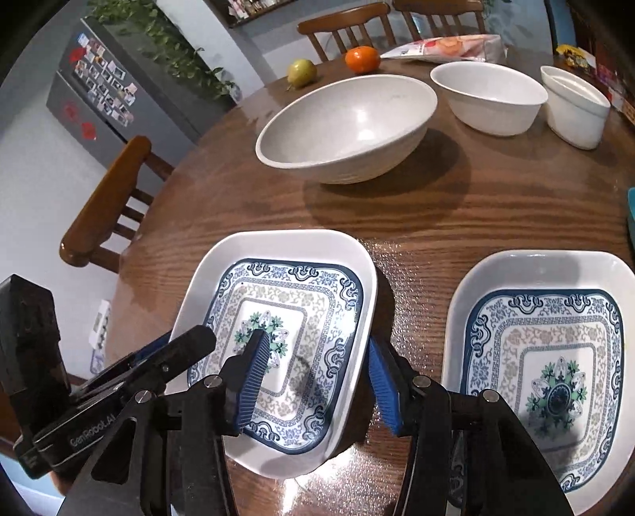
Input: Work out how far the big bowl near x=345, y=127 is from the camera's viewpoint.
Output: about 20.0 centimetres
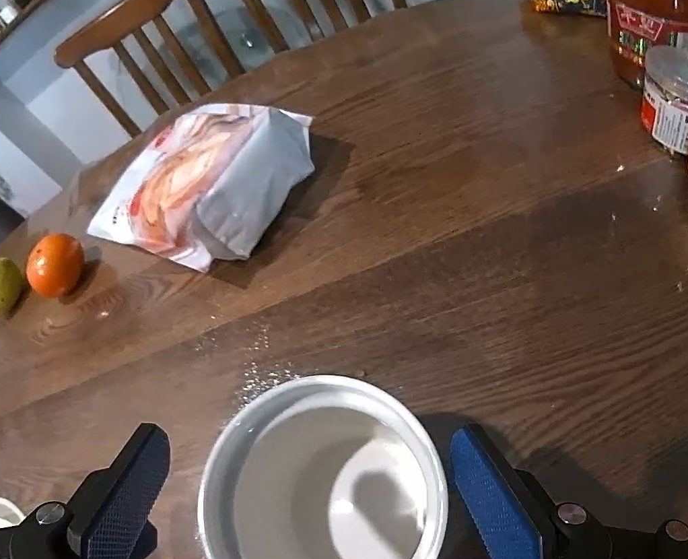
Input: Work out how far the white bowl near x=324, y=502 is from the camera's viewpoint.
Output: about 15.6 centimetres
